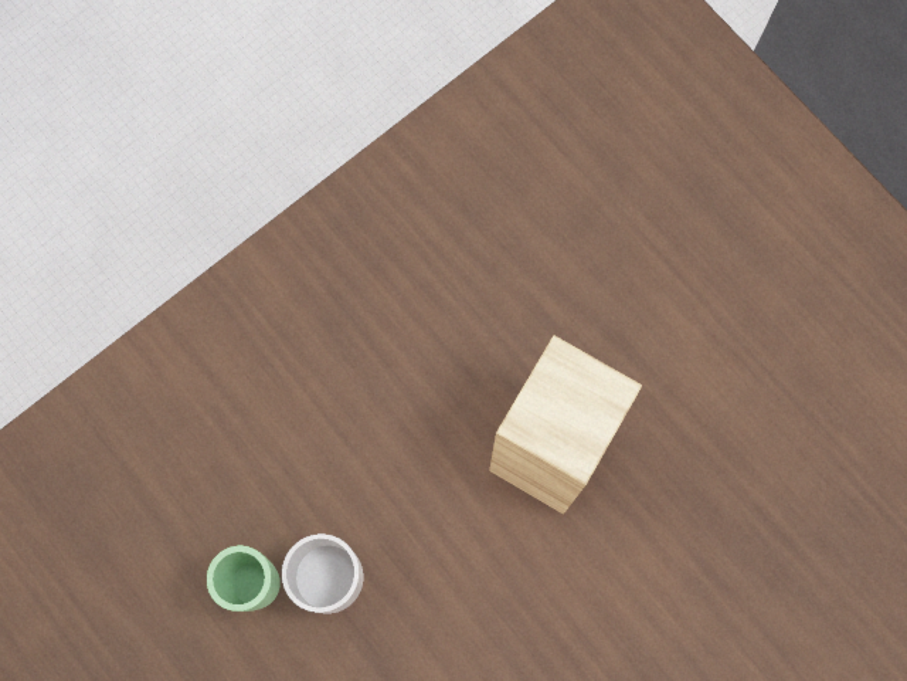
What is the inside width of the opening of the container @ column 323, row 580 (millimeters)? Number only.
35
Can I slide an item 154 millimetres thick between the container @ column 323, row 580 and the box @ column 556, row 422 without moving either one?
No.
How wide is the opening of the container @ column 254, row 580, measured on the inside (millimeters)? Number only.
26
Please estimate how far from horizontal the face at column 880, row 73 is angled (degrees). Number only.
90
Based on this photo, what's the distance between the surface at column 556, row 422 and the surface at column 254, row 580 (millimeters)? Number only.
209
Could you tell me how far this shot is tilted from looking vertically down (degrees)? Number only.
13
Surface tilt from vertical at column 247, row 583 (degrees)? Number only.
90
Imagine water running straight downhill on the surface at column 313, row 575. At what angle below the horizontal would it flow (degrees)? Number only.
0
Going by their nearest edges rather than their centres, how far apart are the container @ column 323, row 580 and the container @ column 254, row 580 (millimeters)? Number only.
4
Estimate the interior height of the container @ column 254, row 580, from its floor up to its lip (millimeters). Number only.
49
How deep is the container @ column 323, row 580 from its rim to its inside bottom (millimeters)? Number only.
39
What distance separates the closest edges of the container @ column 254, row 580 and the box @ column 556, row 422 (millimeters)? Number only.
125
